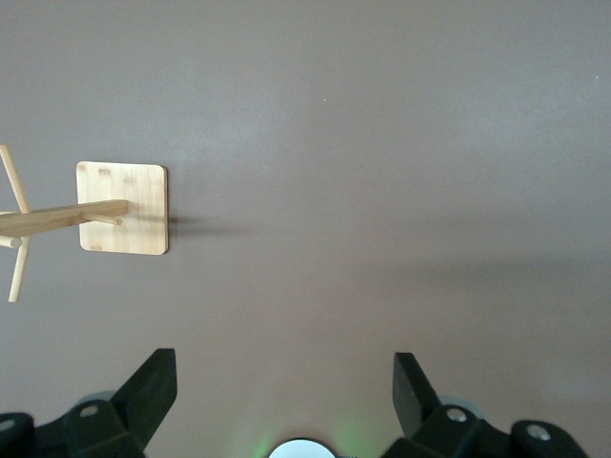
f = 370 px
- I need to know if the spot at pixel (318, 82) is closer than 500 mm to the camera. Write 1 for yes and 0 for no.
- 0
- How far off is the spot at pixel (391, 18) from the spot at pixel (318, 82)?
- The vector from the spot at pixel (318, 82) to the spot at pixel (391, 18) has a length of 152 mm.
- what's the real distance the spot at pixel (375, 256) to the spot at pixel (483, 392)
- The segment joining the spot at pixel (375, 256) and the spot at pixel (483, 392) has a length of 330 mm.
